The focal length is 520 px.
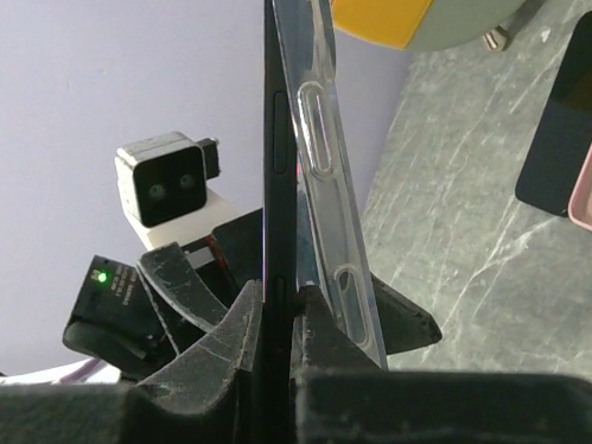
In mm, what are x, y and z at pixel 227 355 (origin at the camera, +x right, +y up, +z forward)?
(-12, -23, 90)

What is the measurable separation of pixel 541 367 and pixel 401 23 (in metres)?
0.312

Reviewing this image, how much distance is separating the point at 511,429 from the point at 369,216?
72.4 centimetres

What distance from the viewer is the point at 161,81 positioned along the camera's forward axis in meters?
0.722

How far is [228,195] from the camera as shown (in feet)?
2.510

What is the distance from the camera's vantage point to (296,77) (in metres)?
0.116

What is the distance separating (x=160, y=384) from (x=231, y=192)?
2.290 ft

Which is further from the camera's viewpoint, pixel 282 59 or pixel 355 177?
pixel 355 177

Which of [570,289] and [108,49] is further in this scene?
[108,49]

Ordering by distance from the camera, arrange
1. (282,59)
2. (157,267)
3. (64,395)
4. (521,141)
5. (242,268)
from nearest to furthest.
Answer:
1. (64,395)
2. (282,59)
3. (157,267)
4. (242,268)
5. (521,141)

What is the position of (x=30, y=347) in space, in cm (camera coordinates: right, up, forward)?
(-40.0, -18.9, 78.0)

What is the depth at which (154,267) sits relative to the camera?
249 mm

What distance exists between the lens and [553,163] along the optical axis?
1.224ft

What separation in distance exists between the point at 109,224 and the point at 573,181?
61.4 cm

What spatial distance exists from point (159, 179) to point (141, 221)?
0.082ft

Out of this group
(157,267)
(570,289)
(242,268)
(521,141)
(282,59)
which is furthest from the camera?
(521,141)

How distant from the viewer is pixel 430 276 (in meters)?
0.525

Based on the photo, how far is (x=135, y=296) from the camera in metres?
0.325

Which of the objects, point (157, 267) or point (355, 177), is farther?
point (355, 177)

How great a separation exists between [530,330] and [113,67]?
0.616 m

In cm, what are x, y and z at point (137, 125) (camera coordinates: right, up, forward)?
(-22.3, 13.5, 73.0)

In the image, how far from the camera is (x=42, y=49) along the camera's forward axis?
0.694 metres

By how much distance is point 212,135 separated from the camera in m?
0.746
